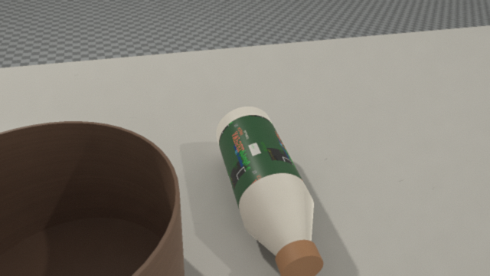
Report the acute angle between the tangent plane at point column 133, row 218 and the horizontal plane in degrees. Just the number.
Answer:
89
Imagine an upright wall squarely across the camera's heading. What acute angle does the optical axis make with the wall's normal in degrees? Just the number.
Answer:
37
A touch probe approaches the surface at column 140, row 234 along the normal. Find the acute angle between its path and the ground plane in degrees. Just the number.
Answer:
90
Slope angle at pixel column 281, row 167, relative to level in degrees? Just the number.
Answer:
13
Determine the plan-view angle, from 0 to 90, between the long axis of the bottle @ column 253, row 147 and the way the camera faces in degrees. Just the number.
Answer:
17
